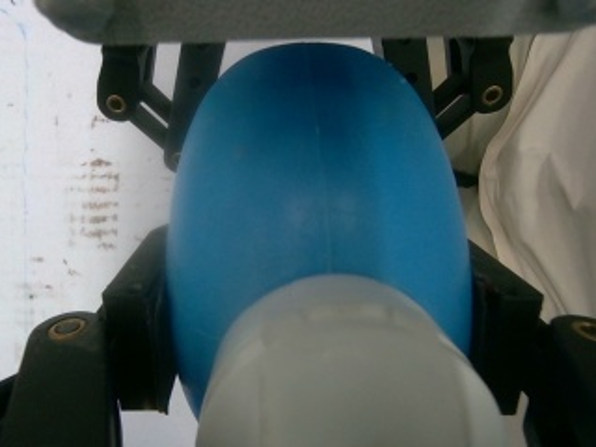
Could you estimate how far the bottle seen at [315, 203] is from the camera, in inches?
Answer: 2.7in
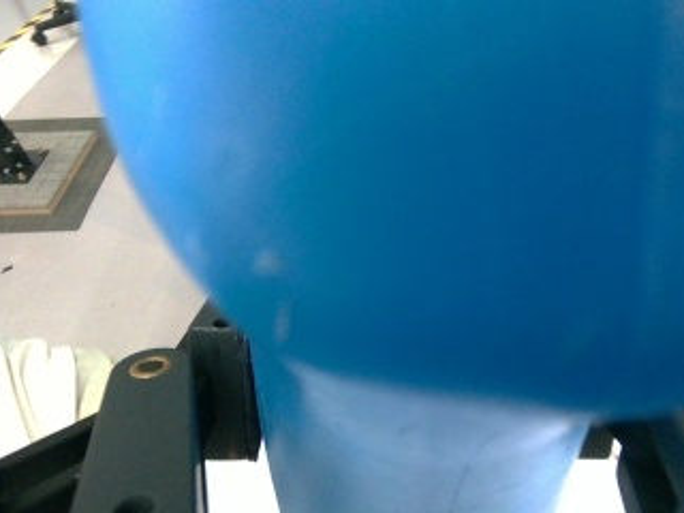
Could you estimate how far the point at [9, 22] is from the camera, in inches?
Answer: 75.8in
